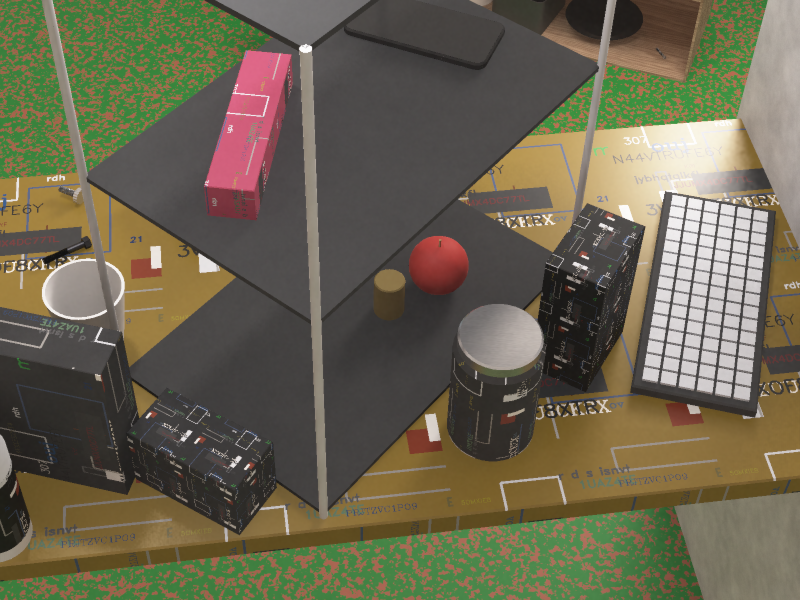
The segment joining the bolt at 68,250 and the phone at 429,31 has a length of 0.49 m.
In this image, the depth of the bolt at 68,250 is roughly 1.58 m.
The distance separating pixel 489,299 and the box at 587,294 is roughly 0.20 m.
